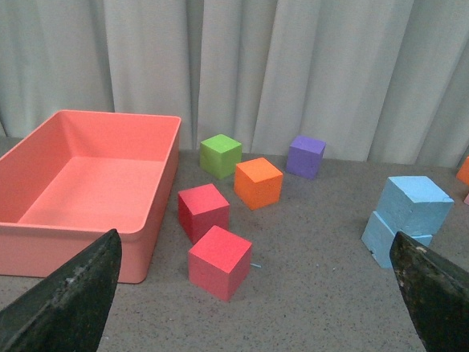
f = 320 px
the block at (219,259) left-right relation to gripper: Left
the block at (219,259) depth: 38.6 cm
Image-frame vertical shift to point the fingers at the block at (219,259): Down
